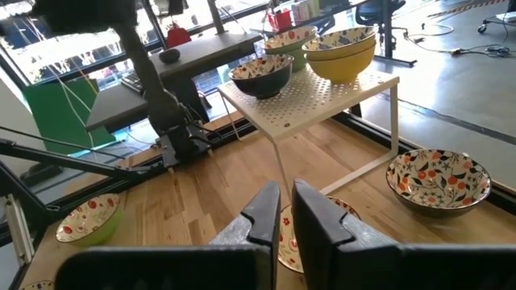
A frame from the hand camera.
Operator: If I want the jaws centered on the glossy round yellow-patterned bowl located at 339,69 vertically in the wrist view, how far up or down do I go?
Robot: up by 2.3 cm
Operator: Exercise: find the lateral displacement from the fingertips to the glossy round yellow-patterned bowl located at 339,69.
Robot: right by 11.0 cm
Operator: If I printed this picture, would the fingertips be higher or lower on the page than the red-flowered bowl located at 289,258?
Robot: higher
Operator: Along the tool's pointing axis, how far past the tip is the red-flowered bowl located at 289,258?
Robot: 18.4 cm
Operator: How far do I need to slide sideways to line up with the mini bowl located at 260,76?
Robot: left by 1.4 cm
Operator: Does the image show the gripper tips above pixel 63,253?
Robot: yes
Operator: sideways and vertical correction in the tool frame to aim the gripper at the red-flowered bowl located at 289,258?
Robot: right by 2.5 cm, then down by 21.4 cm
